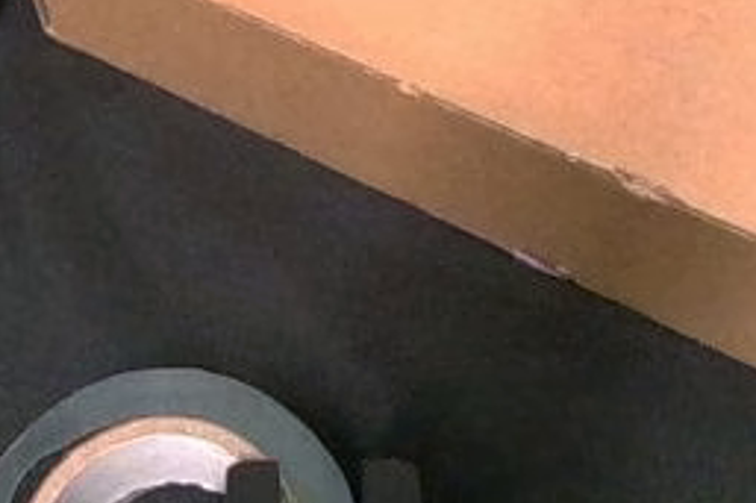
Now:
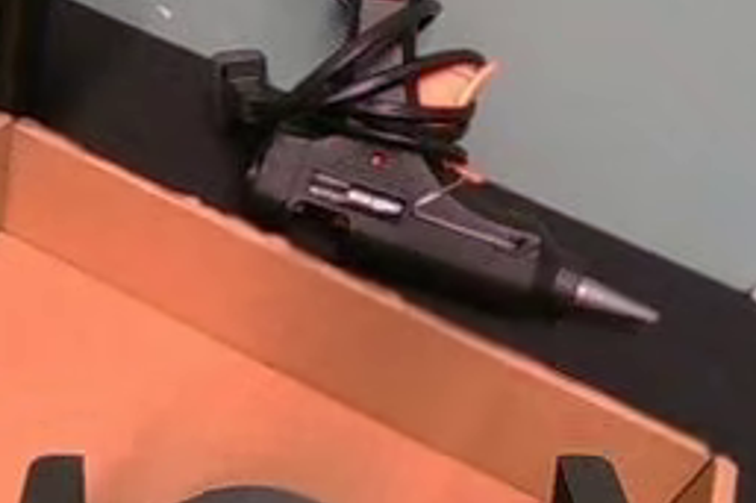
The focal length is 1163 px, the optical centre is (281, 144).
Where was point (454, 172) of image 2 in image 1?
out of view
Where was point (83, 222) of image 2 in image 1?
out of view
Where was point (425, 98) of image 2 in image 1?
out of view
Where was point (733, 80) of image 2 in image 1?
out of view
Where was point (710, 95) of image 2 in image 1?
out of view
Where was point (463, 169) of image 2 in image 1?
out of view
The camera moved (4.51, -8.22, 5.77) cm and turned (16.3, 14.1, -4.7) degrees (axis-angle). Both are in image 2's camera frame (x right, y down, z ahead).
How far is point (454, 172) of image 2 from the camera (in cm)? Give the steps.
Match in image 1: out of view, so can't triangulate
Estimated depth: about 34.0 cm
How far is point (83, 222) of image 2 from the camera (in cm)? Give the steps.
Match in image 1: out of view, so can't triangulate
Estimated depth: about 31.2 cm
